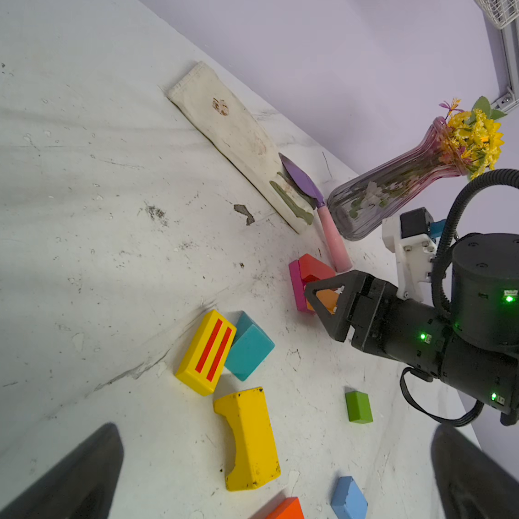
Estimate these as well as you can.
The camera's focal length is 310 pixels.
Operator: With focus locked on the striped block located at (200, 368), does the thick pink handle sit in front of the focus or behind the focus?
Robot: behind the focus
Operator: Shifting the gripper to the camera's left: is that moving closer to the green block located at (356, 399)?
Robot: no
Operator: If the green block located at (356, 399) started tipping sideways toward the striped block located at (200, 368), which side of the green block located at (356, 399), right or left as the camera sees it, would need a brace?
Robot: left
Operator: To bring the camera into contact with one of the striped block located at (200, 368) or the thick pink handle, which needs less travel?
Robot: the striped block
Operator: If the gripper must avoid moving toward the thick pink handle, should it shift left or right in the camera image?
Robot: left
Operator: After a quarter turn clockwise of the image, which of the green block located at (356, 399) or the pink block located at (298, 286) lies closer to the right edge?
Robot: the pink block
